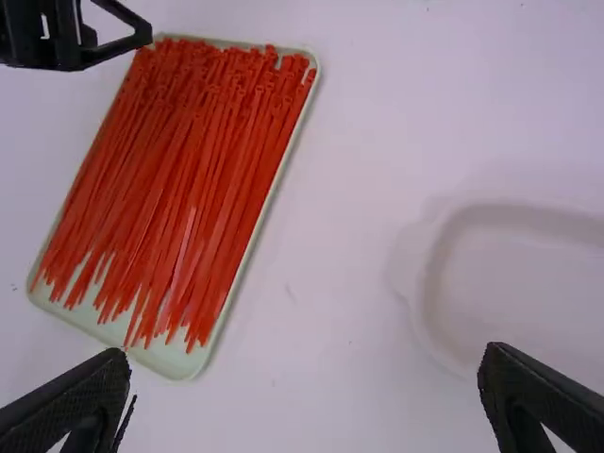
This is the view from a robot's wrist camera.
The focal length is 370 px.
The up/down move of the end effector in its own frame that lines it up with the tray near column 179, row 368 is 208 mm down.
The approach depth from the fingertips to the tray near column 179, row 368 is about 197 mm.
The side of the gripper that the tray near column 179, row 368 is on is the left.
